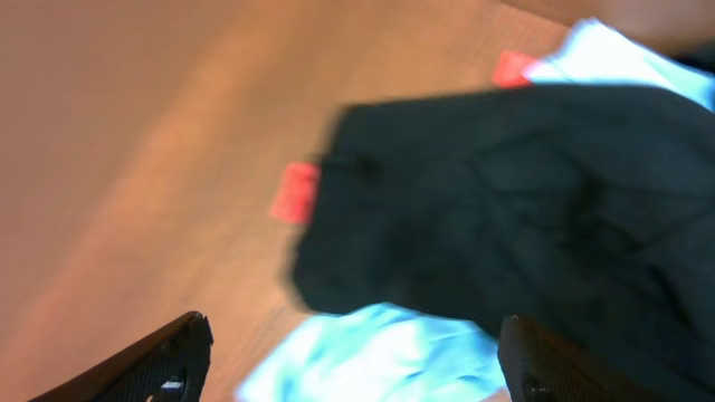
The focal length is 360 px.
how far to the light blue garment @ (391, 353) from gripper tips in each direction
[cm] right 2.4 centimetres, down 12.4 centimetres, forward 10.6 centimetres
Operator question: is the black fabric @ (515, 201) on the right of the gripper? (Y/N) Y
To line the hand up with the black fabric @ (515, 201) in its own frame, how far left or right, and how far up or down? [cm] right 10.4 centimetres, down 2.8 centimetres
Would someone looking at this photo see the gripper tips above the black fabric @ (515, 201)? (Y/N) N
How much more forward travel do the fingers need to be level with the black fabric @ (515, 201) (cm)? 14.3 centimetres
